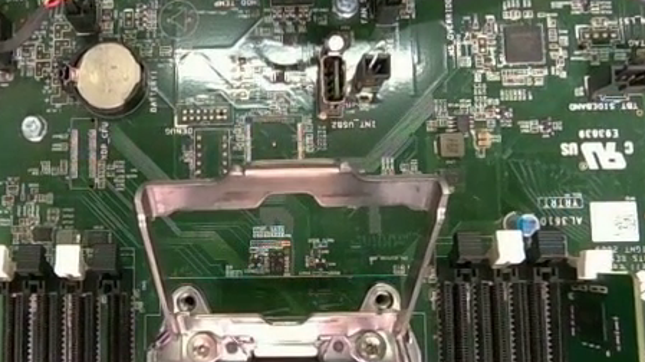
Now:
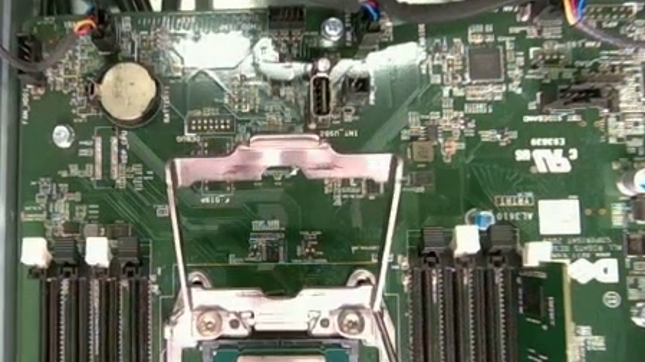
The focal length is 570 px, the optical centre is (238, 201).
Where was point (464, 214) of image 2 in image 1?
[502, 218]
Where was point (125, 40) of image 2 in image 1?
[107, 19]
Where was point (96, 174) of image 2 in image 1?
[72, 172]
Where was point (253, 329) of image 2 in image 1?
[253, 355]
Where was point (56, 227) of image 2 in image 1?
[25, 234]
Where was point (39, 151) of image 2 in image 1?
[6, 146]
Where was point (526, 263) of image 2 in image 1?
[582, 276]
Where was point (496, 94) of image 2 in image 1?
[536, 78]
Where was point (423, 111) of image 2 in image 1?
[451, 98]
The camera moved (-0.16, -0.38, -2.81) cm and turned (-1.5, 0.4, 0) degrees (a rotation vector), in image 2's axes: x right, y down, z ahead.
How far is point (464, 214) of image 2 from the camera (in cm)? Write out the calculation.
Same point in image 1: (502, 218)
Lens distortion: small
With the camera's turn undone = (502, 218) rotated by (1.5, -0.4, 0) degrees = (497, 203)
Shift in x = 497 - 464 = 33 px
Pixels from centre = 497 - 238 = 259 px
Depth = (focal length * move right - pixels from centre * move ahead) / shift = (570 * (-0.16) - 259 * (-2.81)) / 33 = (-91.2 - (-727.79)) / 33 = 636.59 / 33 = 19.3 cm
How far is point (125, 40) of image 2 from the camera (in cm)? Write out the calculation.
Same point in image 1: (107, 19)
Lens distortion: small
With the camera's turn undone = (107, 19) rotated by (1.5, -0.4, 0) degrees = (102, 2)
Shift in y = 2 - 40 = -38 px
Pixels from centre = 2 - 201 = -199 px
Depth = (focal length * move down - pixels from centre * move ahead) / shift = (570 * (-0.38) - (-199) * (-2.81)) / (-38) = (-216.6 - 559.19) / (-38) = -775.79 / (-38) = 20.4 cm
